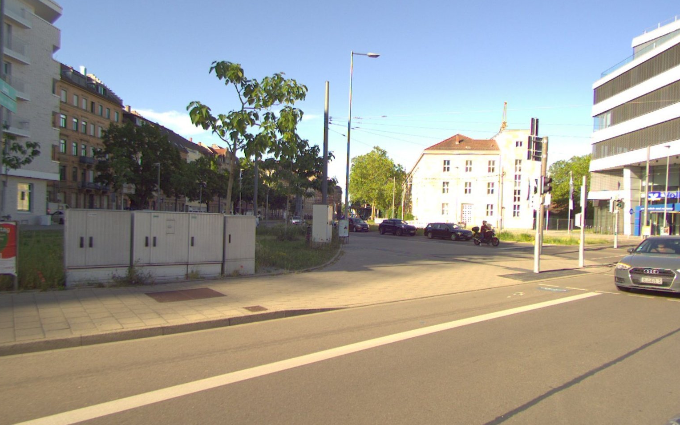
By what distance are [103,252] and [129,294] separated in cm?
133

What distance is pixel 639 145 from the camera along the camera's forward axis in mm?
54482

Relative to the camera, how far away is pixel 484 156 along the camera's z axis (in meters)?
75.5

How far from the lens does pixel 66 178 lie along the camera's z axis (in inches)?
2327

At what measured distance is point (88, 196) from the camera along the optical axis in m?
65.4

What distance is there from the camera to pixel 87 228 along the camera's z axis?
8.00m

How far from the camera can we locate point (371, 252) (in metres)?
17.4

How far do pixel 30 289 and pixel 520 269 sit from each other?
44.5 ft

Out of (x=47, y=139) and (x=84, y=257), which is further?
(x=47, y=139)

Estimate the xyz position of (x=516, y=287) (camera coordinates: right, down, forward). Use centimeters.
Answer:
(428, 177, 1113)

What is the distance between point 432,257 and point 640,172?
5216cm

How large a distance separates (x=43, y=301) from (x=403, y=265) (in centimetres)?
991

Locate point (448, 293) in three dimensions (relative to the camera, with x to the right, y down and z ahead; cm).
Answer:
(235, 171, 986)

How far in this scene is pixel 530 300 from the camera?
367 inches

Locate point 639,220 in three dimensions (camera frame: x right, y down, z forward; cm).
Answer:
(3524, 96, 5561)

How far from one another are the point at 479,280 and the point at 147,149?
44.8 meters

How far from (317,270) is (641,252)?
7.90 meters

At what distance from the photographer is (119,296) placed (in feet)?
23.2

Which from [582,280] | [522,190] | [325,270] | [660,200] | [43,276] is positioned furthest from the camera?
[522,190]

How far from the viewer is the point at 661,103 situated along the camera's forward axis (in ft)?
169

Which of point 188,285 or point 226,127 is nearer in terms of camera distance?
point 188,285

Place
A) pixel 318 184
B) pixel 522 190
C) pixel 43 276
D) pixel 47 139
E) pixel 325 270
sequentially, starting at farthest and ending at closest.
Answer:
pixel 522 190, pixel 47 139, pixel 318 184, pixel 325 270, pixel 43 276
